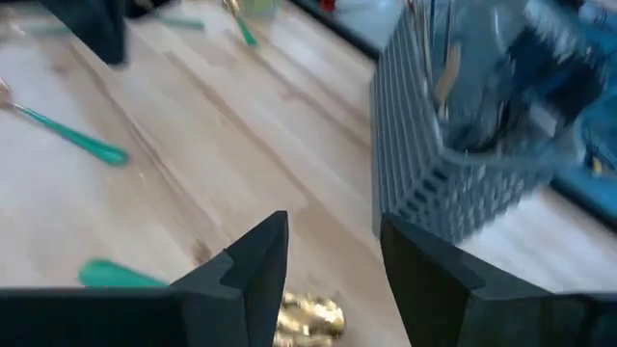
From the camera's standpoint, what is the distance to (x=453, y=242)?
31.1 cm

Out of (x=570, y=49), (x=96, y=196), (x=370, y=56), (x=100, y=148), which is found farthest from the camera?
(x=370, y=56)

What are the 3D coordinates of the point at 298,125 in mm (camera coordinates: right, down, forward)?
(-11, -60, 408)

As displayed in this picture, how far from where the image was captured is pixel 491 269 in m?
0.067

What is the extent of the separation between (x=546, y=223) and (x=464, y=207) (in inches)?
9.37

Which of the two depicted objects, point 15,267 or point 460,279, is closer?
point 460,279

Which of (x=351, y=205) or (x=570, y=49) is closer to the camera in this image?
(x=570, y=49)

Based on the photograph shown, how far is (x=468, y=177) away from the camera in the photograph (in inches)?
9.37

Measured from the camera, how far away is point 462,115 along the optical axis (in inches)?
10.54

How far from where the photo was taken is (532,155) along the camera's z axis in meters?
0.228

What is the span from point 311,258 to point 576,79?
251 millimetres

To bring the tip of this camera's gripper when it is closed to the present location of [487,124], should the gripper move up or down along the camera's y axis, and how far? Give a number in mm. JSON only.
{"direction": "up", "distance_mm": 58}

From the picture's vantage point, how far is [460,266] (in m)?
0.068

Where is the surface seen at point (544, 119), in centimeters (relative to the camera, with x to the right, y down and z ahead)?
(18.2, -4.0, 23.9)

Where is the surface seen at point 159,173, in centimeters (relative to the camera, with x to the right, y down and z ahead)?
(-14.6, 0.2, 31.0)

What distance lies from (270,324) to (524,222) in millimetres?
436

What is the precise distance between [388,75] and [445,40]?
13.8 centimetres

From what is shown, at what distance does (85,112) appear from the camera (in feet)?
1.094

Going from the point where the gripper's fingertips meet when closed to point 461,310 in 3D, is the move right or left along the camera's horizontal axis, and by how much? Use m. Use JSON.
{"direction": "right", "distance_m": 0.020}

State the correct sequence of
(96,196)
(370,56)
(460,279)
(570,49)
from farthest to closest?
(370,56)
(96,196)
(570,49)
(460,279)

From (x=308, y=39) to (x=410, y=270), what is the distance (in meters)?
0.549

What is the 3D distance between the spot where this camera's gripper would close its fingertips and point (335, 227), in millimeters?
217

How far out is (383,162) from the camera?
35.3 cm

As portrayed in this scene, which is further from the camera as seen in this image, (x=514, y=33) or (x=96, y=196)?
(x=96, y=196)

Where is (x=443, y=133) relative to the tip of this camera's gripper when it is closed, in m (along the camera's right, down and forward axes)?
(0.099, -0.049, 0.141)

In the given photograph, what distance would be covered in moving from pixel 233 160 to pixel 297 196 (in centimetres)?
8.0

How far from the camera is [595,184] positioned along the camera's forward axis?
19.42 inches
